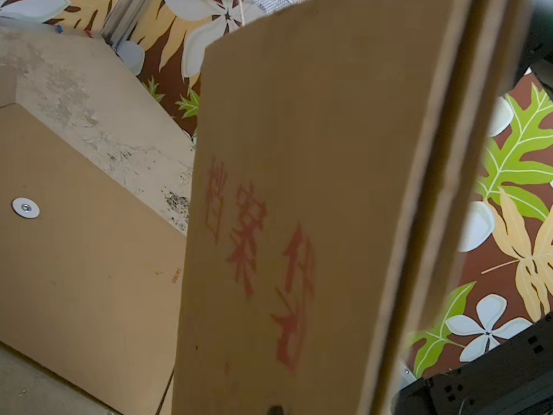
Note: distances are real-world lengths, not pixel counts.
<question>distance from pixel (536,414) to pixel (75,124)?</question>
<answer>~64.1 cm.</answer>
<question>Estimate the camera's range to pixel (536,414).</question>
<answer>~38.5 cm.</answer>
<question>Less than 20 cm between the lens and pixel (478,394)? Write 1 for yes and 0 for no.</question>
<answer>0</answer>
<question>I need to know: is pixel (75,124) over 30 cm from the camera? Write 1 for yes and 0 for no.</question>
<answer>1</answer>
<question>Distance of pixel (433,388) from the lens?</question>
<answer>~43.5 cm.</answer>
